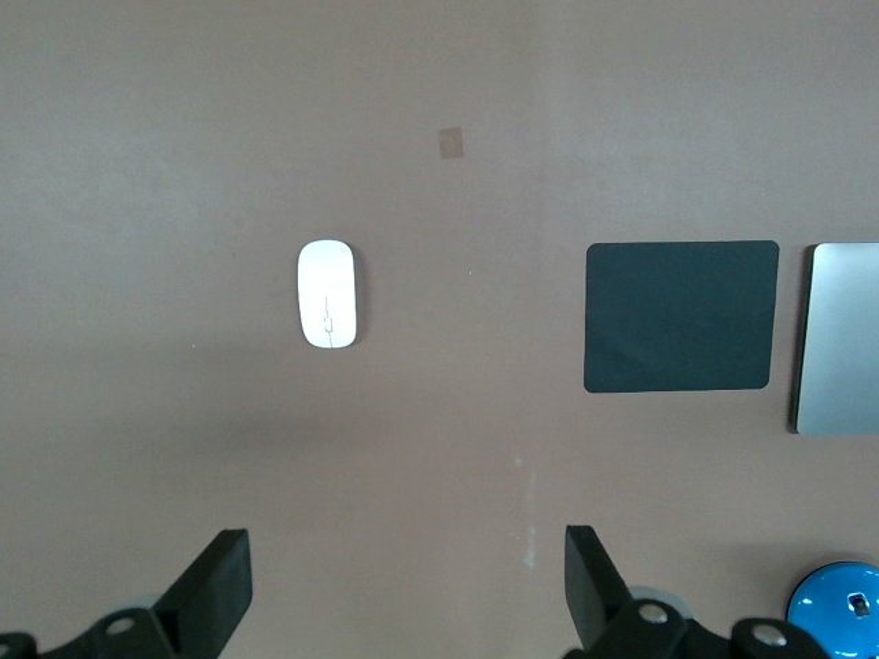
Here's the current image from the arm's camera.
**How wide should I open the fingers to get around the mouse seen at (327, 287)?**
around 6.0 cm

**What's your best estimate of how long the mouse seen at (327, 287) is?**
around 11.5 cm

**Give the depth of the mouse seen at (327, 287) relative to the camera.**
around 56.0 cm

